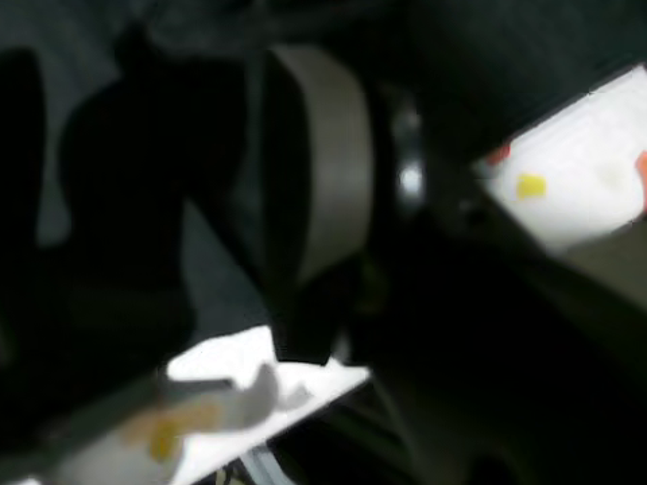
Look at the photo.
distance camera the spot at pixel (305,81)
Use cm. Answer in a sentence. Seen from the camera, the spot at pixel (305,81) lies at a depth of 9.2 centimetres.
How far is the spot at pixel (182,338) from me, looking through this camera in cm? Answer in a sentence. Looking through the camera, the spot at pixel (182,338) is about 16.0 centimetres away.
What's the 3D distance the spot at pixel (182,338) to the spot at pixel (305,81) in cm? Answer in a sentence. As the crow flies, the spot at pixel (182,338) to the spot at pixel (305,81) is 8.4 centimetres.
Is the spot at pixel (223,0) or the spot at pixel (643,82) the nearer one? Answer in a sentence. From the camera's viewpoint, the closer of the spot at pixel (223,0) and the spot at pixel (643,82) is the spot at pixel (223,0).
